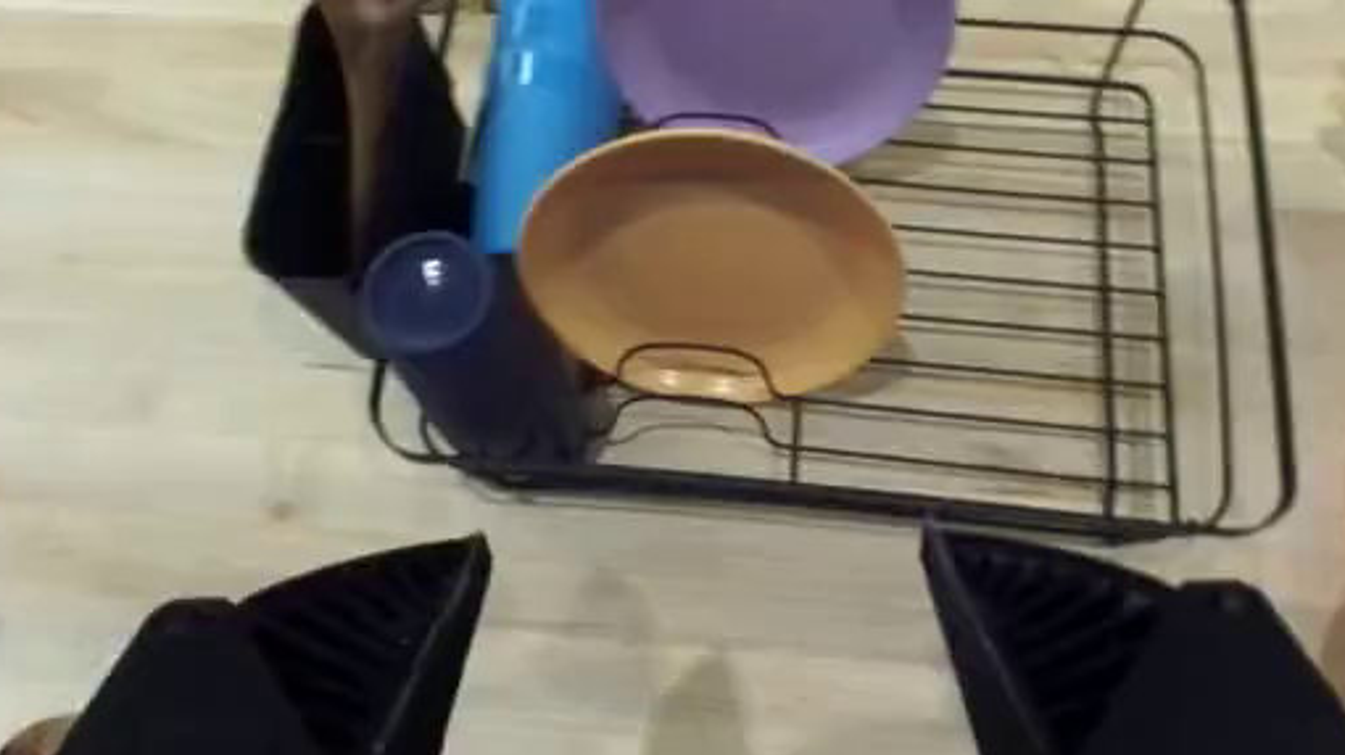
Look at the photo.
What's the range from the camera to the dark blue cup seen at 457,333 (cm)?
Looks like 36.1 cm.
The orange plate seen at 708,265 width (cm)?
Approximately 17.3 cm.
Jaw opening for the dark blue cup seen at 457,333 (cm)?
Best guess: 5.8 cm.
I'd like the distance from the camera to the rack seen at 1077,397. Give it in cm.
Somewhere near 52.0 cm.
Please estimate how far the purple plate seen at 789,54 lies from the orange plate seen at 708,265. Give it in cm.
About 13.3 cm, straight-line.
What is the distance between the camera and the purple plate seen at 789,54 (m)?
Looks like 0.495 m.
